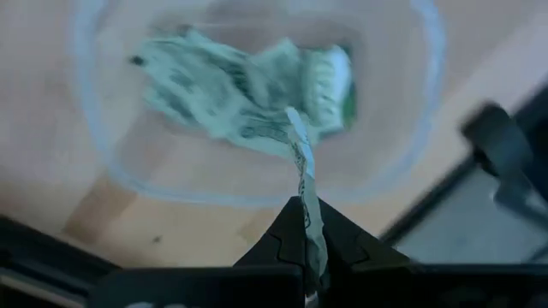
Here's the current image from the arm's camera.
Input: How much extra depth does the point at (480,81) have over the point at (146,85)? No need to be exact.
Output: Roughly 0.02 m.
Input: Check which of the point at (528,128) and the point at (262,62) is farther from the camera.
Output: The point at (528,128).
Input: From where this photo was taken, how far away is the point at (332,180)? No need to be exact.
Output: Roughly 0.18 m.
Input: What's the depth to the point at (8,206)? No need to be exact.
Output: Roughly 0.16 m.
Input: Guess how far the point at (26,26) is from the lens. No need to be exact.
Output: Roughly 0.13 m.
